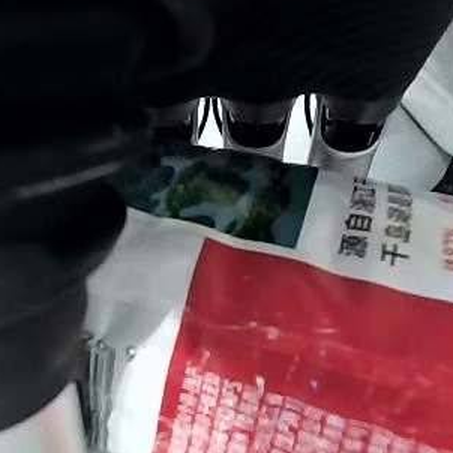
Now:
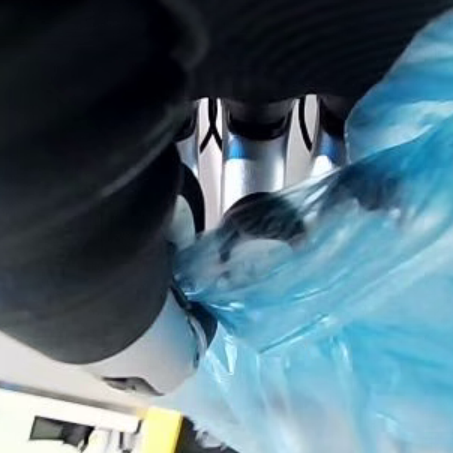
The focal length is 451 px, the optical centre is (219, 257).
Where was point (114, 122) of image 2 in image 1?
on the gripper
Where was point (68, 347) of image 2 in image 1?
on the gripper
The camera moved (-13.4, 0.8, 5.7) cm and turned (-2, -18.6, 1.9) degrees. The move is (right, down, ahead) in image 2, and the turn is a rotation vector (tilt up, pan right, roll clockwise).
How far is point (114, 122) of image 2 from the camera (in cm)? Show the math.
In image 1: it moves with the camera, so can't triangulate
Depth ≈ 5.0 cm
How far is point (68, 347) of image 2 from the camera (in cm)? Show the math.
In image 1: it moves with the camera, so can't triangulate
Depth ≈ 7.4 cm
